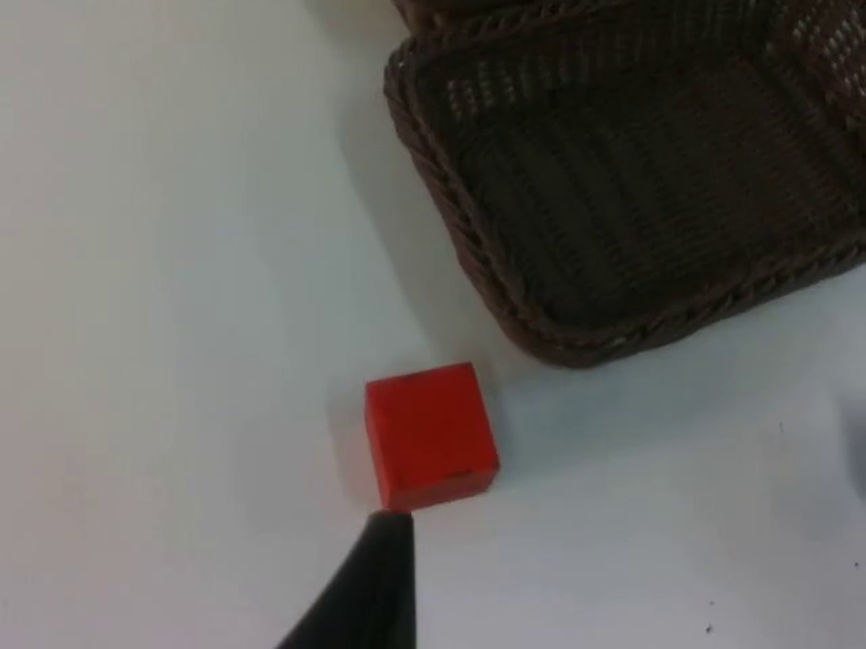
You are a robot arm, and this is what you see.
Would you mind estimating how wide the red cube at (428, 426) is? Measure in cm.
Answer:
5.1
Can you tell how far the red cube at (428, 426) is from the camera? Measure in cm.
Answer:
35.3
